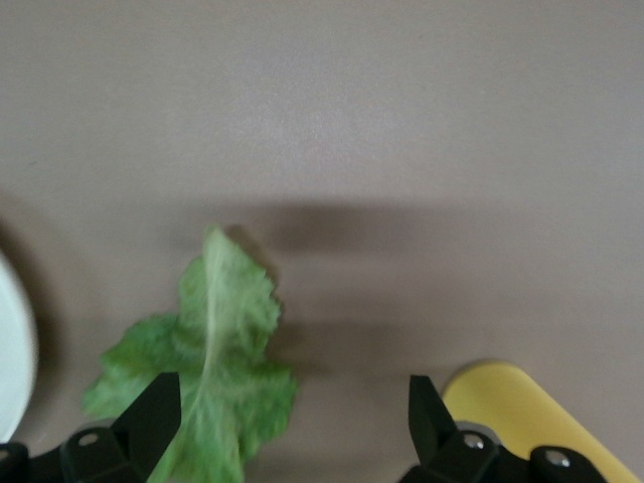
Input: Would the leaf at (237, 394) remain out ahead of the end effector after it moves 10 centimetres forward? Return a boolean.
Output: False
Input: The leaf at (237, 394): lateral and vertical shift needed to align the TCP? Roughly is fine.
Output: Left by 4 centimetres and down by 4 centimetres.
